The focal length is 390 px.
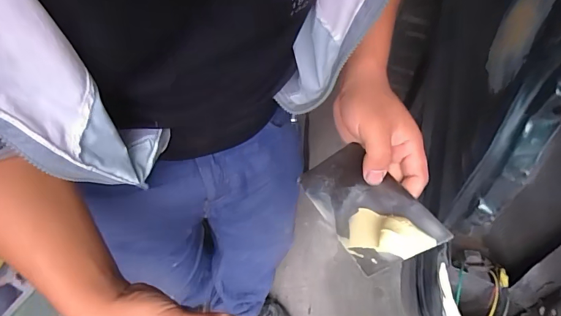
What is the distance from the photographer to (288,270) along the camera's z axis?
1196 mm

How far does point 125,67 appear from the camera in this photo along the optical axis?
27.4 centimetres

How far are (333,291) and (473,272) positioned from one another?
0.732 metres

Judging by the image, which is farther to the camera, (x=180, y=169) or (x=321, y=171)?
(x=180, y=169)

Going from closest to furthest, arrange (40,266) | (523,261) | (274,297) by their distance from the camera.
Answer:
(40,266), (523,261), (274,297)

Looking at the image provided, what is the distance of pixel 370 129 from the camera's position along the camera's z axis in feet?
1.092

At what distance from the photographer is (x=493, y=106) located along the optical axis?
1.330 feet

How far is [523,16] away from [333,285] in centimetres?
94.2

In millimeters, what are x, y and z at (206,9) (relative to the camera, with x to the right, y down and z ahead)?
(-52, -103, 268)

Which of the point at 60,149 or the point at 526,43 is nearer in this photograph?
the point at 60,149

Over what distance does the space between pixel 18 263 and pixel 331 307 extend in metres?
0.968

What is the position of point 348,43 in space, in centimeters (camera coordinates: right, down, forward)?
(5.5, -9.4, 31.5)

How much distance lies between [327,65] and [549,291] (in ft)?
1.123

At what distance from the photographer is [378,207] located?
338 millimetres

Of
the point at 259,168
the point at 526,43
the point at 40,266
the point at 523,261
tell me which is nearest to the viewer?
the point at 40,266

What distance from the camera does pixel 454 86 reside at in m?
0.656

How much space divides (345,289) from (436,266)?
75.5 centimetres

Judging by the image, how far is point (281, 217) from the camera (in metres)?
0.688

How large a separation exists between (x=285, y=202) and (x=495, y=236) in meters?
0.325

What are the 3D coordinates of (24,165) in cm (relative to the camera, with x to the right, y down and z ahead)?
(-21.6, 0.6, 32.5)

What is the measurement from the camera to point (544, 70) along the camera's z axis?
33.5 centimetres

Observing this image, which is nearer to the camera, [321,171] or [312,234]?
[321,171]

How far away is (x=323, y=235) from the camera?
4.151ft
